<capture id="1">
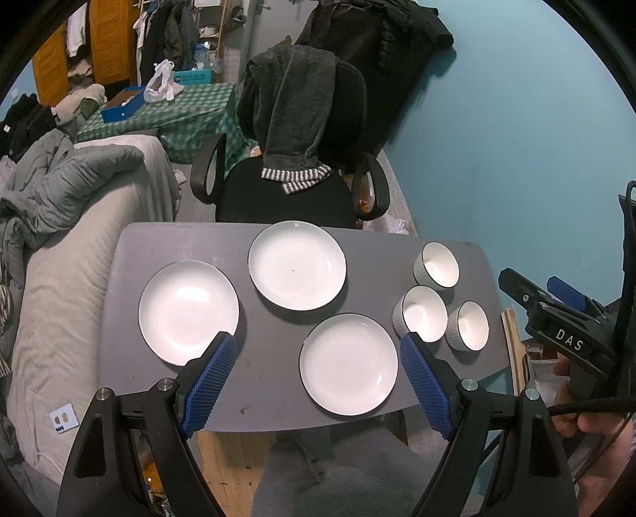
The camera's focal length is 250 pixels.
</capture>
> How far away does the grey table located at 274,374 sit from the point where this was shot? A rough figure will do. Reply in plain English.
I'd say 363 millimeters.
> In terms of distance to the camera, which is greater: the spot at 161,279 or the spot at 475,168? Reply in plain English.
I'd go with the spot at 475,168.
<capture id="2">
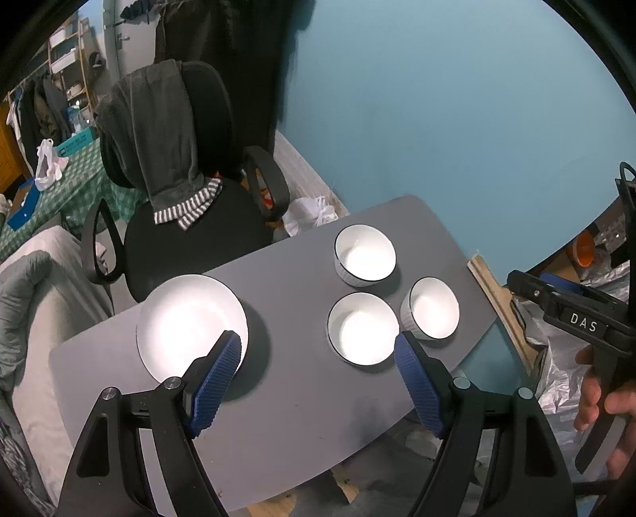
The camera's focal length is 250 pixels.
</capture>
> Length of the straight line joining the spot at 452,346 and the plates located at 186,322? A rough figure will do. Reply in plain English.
Around 481 millimeters, point to point.
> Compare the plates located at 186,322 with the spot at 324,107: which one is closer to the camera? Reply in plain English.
It looks like the plates located at 186,322 is nearer.
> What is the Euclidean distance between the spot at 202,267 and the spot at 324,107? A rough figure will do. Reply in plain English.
Just about 651 millimeters.
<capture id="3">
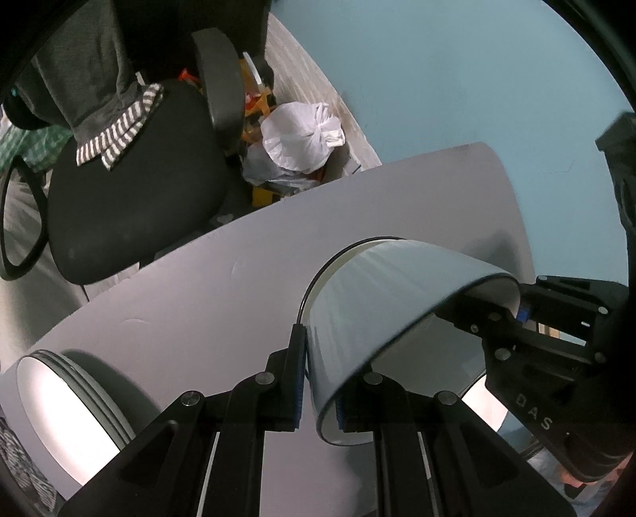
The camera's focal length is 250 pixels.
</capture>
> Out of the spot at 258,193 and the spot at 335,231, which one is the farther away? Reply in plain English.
The spot at 258,193, I'd say.
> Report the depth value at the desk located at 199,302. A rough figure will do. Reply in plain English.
It's 168 millimeters away.
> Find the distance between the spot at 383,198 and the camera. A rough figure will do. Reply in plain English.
200 millimeters from the camera.
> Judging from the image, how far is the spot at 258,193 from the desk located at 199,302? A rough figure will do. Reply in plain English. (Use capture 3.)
The distance is about 551 millimeters.
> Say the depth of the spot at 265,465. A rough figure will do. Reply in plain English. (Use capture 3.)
175 millimeters or so.
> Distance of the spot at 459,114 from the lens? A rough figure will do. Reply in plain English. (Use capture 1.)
643 millimeters, roughly.
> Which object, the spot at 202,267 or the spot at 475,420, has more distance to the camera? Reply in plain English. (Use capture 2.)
It would be the spot at 202,267.
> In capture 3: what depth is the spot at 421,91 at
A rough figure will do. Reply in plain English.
The depth is 293 millimeters.
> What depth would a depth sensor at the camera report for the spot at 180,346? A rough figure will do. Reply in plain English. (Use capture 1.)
It's 331 millimeters away.
